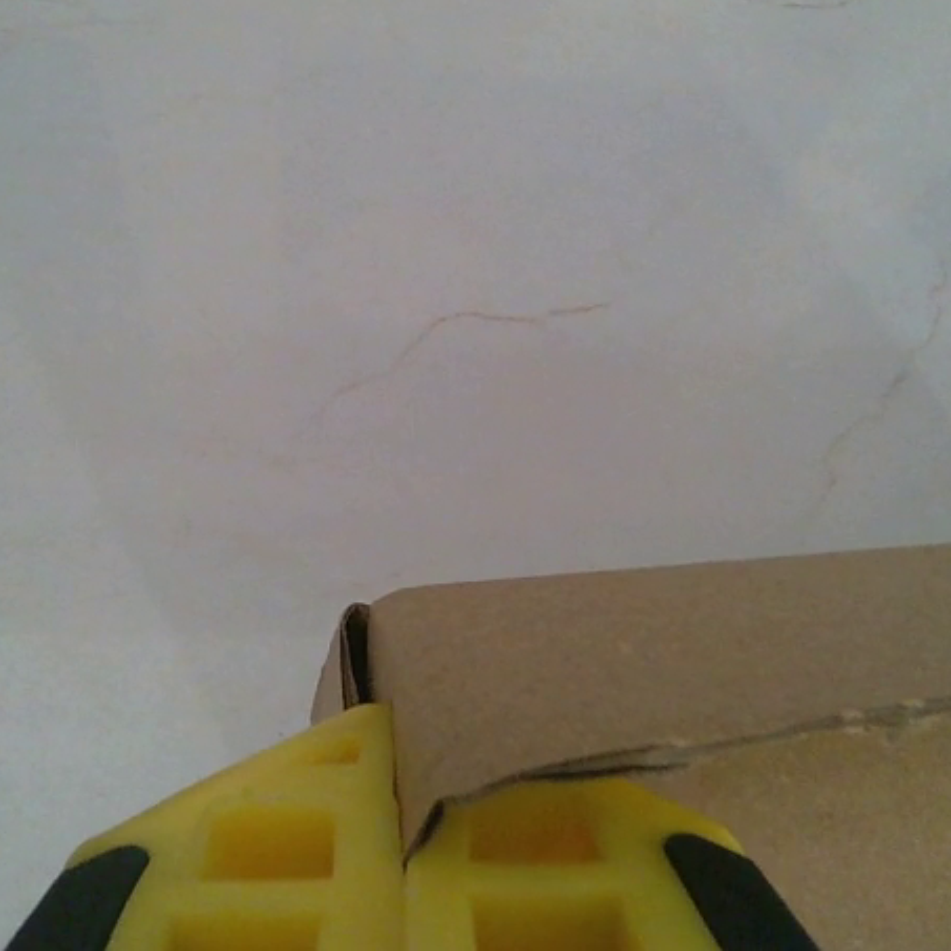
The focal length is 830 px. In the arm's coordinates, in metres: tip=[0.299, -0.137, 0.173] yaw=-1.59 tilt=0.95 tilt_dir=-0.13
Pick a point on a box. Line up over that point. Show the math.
Box: at (838, 773)
Spot straight below the gripper: (326, 837)
Error right in the picture ≈ 0.108 m
Error up in the picture ≈ 0.008 m
Picture right, in the arm's axes = (cos(yaw), sin(yaw)) = (cos(-1.59), sin(-1.59)) = (-0.019, -1.000)
Picture up, in the arm's axes = (-sin(yaw), cos(yaw)) = (1.000, -0.019)
Move = error right × picture right + error up × picture up = 0.108 × (-0.019, -1.000) + 0.008 × (1.000, -0.019) = (0.006, -0.108) m
Target = tip + move = (0.299, -0.137) + (0.006, -0.108) = (0.305, -0.245) m
Length of the move = √(0.006² + (-0.108)²) = 0.108 m
Lined up before moving (within 0.02 m)? 0.108 ≥ 0.02, so no
